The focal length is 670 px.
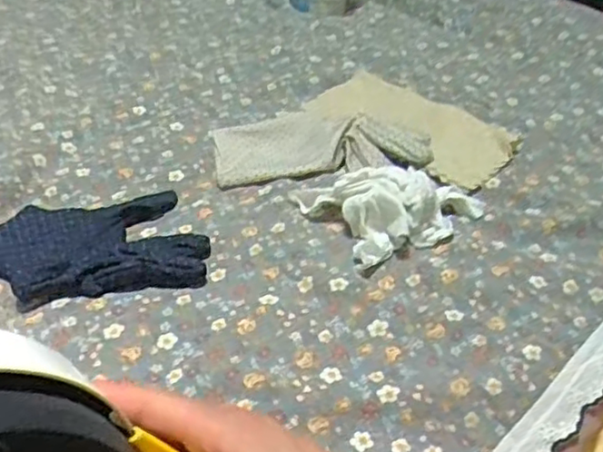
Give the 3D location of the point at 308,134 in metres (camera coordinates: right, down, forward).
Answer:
(0.006, -0.078, 0.574)

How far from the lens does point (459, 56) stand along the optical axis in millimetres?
694

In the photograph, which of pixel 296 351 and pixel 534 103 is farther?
pixel 534 103

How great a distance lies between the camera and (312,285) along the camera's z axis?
0.448 m

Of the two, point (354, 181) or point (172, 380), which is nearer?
point (172, 380)

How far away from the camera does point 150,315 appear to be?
1.408 ft

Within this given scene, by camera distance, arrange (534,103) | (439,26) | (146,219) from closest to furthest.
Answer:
(146,219) → (534,103) → (439,26)

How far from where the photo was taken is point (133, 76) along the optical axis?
680 mm

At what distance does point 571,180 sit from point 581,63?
20.4 cm

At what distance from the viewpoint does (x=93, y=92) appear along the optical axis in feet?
2.149

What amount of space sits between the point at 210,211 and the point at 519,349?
24.7 cm

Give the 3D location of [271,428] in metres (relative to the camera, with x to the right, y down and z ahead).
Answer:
(-0.012, 0.086, 0.283)

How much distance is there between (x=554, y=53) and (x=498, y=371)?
420 mm

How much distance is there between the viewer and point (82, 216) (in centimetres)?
49.9

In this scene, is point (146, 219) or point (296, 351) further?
point (146, 219)

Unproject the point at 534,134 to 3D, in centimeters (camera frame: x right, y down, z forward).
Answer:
(20.1, -7.9, 57.1)

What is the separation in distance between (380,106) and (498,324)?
260 mm

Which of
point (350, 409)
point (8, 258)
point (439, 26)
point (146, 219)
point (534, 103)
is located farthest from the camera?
point (439, 26)

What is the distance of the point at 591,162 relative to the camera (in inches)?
22.03

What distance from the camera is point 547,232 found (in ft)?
1.607

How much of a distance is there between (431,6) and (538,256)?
1.424 ft

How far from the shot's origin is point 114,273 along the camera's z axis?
1.448 ft

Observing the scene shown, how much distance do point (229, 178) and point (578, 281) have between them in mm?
276
